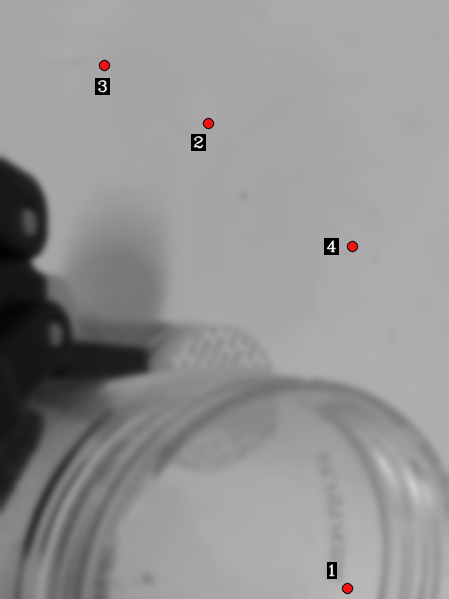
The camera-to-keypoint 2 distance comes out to 545 mm.
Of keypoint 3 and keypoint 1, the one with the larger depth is keypoint 3.
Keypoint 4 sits 618 mm from the camera.
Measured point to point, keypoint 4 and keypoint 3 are 205 mm apart.
